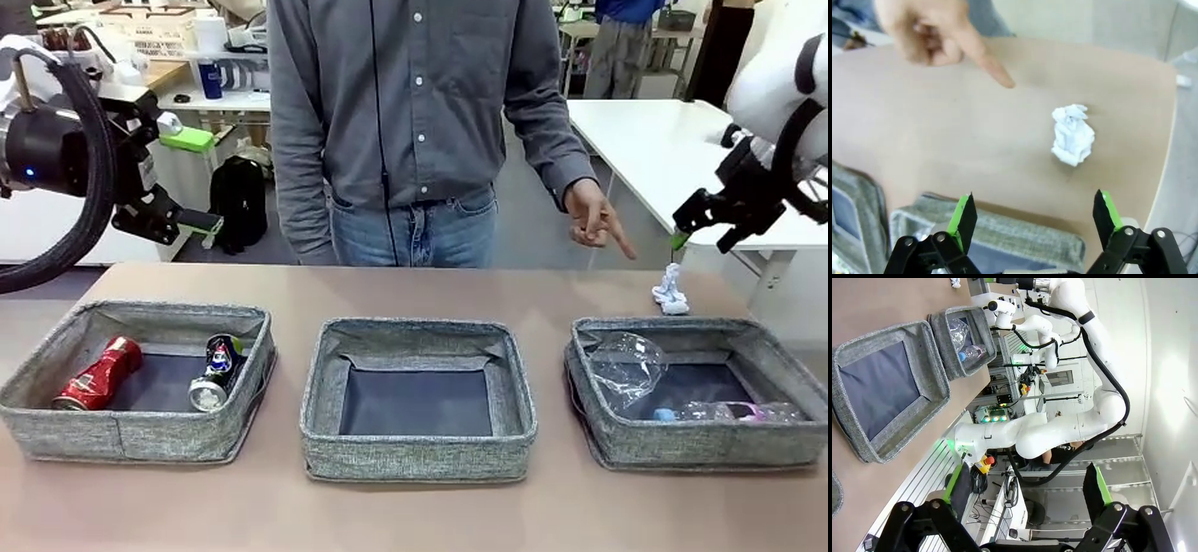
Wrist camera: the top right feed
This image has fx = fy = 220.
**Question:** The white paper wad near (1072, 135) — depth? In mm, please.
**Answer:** ~256 mm

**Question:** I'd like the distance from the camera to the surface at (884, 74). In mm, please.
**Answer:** ~345 mm

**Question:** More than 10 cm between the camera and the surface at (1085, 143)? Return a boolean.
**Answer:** true

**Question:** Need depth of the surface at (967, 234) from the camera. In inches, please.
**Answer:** ~4.6 in

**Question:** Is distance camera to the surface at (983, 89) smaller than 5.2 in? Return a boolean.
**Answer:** false

